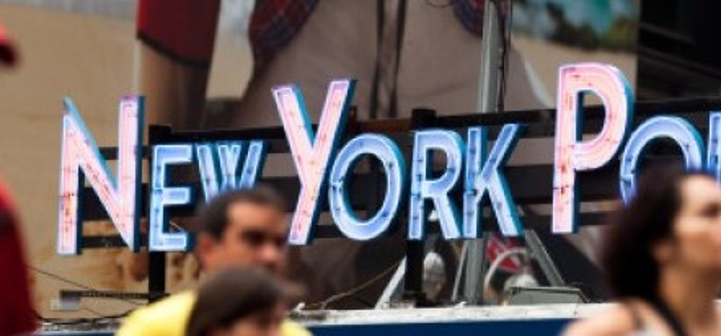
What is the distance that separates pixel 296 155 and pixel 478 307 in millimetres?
3838

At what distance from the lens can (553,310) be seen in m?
18.9

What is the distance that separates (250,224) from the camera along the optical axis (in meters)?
8.09

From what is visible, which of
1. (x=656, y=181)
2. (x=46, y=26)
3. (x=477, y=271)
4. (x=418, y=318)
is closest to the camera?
(x=656, y=181)

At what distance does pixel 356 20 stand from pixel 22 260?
38.7 meters

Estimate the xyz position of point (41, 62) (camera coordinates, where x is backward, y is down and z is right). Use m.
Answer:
(-39.19, -1.37, -4.15)

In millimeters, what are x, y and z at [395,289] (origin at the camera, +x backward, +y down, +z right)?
(-21910, 880, 254)

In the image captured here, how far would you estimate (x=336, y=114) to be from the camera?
896 inches

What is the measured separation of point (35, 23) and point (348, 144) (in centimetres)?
1677

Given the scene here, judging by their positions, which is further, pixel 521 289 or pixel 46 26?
pixel 46 26

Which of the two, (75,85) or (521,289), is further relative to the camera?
(75,85)

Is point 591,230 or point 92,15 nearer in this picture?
point 92,15

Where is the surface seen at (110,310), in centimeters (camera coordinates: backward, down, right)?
(-3899, 184, -323)

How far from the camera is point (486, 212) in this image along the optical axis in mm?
22029

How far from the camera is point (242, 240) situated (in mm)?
8085

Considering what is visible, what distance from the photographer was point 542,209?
46242mm

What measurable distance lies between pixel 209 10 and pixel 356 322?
2247 cm

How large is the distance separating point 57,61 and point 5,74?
98.0 inches

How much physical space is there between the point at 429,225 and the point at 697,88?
29177 millimetres

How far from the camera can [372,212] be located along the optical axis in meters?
22.8

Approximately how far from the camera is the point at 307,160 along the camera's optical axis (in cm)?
2288

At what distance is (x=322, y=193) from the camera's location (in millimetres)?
22836

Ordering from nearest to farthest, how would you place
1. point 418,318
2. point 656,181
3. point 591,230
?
point 656,181
point 418,318
point 591,230
